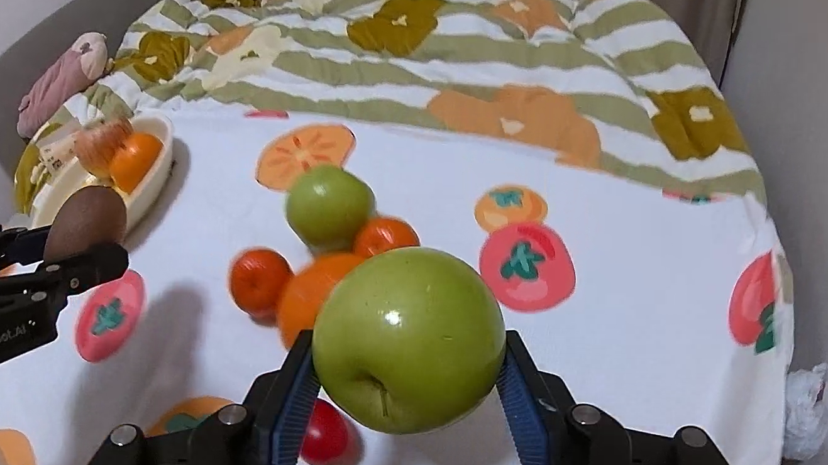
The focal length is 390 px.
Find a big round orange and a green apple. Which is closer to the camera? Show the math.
Big round orange: at (311, 286), depth ≈ 17.1 cm
Green apple: at (409, 334), depth ≈ 8.8 cm
Depths: 8.8 < 17.1
Closer to the camera: green apple
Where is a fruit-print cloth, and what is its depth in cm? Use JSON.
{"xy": [671, 328], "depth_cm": 18.0}
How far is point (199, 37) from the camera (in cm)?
100.5
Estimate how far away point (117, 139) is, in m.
0.302
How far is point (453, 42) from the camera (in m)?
0.702
